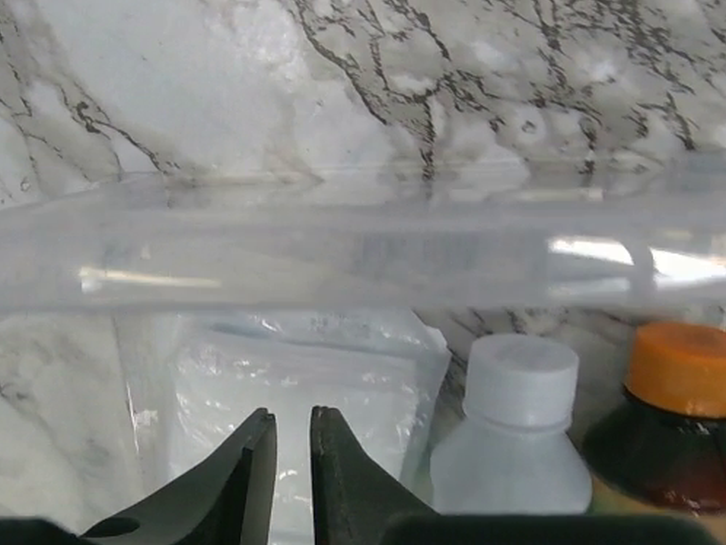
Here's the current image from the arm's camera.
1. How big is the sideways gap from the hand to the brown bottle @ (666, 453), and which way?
right 99 millimeters
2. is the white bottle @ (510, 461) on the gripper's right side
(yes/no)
yes
